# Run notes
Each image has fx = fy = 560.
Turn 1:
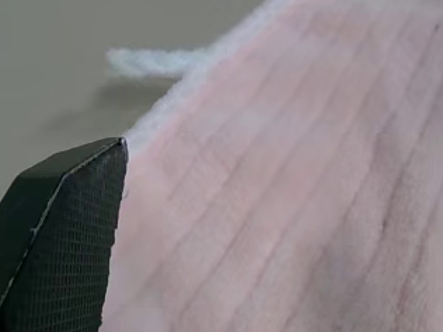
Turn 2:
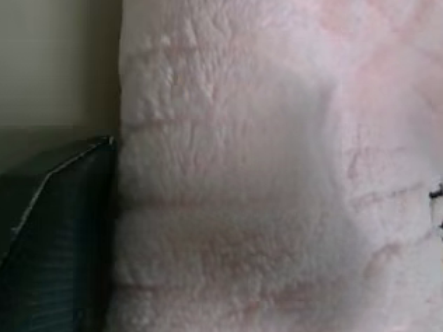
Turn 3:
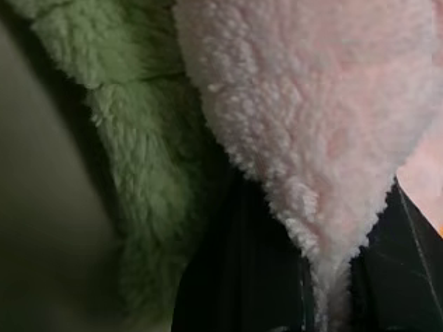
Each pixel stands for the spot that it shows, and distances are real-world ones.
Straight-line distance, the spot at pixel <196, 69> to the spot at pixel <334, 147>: 18 mm.
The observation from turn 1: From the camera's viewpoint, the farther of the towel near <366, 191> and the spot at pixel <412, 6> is the spot at pixel <412, 6>.
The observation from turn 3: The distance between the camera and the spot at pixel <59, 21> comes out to 76 mm.
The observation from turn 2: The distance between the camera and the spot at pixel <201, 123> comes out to 84 mm.
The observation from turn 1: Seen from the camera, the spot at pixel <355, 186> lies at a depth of 169 mm.
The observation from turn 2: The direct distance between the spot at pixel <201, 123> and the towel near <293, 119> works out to 14 mm.
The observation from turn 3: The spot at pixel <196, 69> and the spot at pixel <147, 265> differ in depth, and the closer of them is the spot at pixel <196, 69>.
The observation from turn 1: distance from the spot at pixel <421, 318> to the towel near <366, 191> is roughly 42 mm
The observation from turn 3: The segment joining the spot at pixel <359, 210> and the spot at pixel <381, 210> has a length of 4 mm.
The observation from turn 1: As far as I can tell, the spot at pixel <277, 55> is 222 mm from the camera.
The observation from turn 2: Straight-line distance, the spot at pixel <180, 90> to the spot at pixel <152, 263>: 26 mm.
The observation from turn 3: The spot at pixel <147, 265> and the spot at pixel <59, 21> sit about 38 mm from each other.
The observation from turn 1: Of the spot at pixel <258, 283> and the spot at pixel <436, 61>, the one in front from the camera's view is the spot at pixel <258, 283>.
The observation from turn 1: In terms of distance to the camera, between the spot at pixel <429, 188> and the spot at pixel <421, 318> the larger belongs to the spot at pixel <429, 188>.
